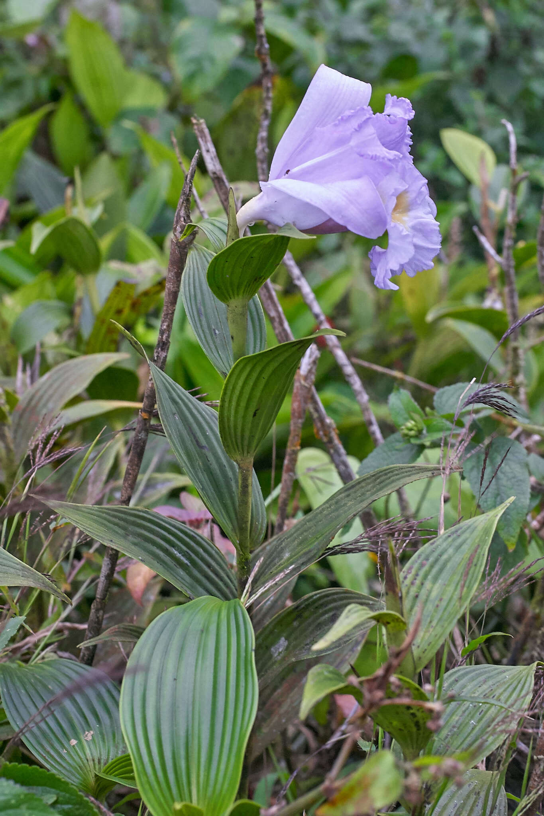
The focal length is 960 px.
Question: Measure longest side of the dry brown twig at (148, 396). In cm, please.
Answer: 30.2 cm

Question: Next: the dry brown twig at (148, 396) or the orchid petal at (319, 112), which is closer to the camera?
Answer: the orchid petal

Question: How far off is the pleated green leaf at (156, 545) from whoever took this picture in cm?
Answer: 52.3 cm

